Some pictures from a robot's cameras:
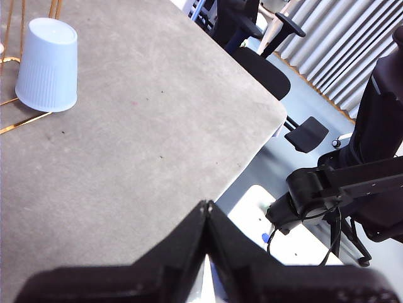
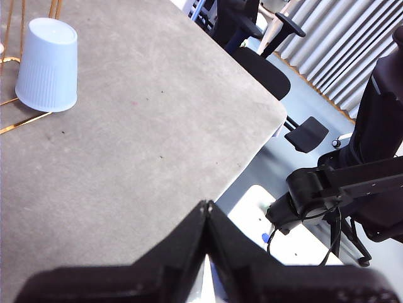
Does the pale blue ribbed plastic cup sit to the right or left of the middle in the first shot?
Left.
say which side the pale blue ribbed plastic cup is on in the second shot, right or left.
Left.
